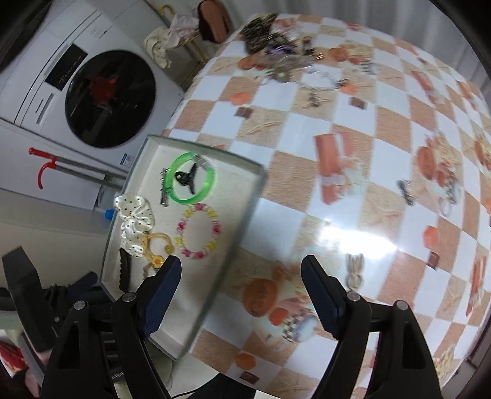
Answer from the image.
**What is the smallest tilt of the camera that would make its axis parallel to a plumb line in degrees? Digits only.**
21

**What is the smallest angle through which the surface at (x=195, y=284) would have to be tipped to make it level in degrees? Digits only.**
2

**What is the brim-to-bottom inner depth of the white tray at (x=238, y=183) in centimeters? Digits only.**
2.4

